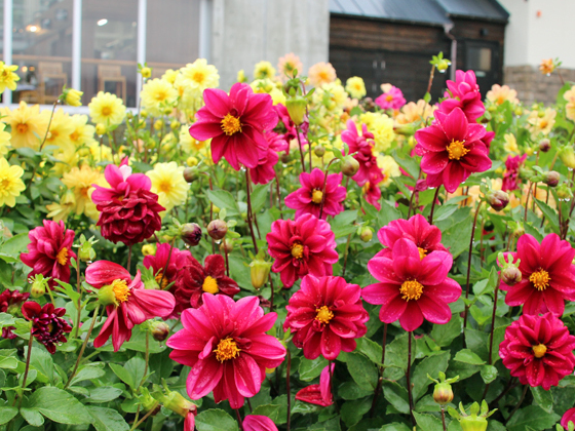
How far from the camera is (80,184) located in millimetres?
1253

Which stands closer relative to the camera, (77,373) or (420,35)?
(77,373)

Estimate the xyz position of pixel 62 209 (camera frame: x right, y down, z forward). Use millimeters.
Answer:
(-442, -11, 1254)

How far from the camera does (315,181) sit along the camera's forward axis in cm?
109

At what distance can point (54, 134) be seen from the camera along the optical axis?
1439 millimetres

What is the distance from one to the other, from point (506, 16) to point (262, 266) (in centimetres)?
1182

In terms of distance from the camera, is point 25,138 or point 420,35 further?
point 420,35

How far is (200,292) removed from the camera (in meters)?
0.89

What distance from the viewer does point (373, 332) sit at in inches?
39.8

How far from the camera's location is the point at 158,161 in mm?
1695

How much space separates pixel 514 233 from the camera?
1078mm

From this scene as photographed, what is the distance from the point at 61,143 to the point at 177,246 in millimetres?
393

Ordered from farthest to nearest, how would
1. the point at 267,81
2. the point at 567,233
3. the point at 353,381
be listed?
the point at 267,81, the point at 567,233, the point at 353,381

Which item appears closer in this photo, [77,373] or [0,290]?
[77,373]

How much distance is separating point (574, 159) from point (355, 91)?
132 cm

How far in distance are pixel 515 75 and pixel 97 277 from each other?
11.7 meters

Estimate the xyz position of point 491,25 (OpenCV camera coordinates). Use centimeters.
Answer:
(360, -337, 1151)

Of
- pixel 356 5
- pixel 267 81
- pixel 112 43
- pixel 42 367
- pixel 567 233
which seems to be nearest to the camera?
pixel 42 367

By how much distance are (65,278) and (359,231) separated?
17.6 inches

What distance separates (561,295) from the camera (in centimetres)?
87

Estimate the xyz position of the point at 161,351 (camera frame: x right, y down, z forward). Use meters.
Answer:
(-0.18, 0.19, 0.91)

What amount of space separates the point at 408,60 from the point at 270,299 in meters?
10.4

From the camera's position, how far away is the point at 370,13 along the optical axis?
1041cm
